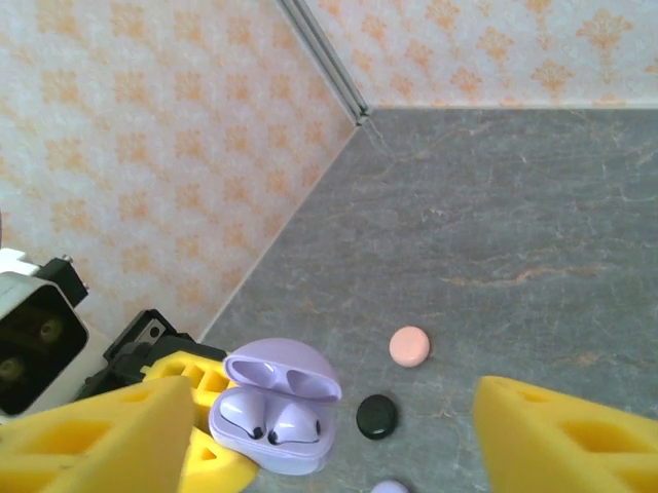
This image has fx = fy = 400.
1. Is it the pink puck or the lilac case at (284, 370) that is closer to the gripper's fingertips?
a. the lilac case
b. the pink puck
a
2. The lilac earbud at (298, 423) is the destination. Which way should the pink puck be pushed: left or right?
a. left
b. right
a
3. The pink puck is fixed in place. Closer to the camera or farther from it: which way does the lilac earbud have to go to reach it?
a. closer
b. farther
b
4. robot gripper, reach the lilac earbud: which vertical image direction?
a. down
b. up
a
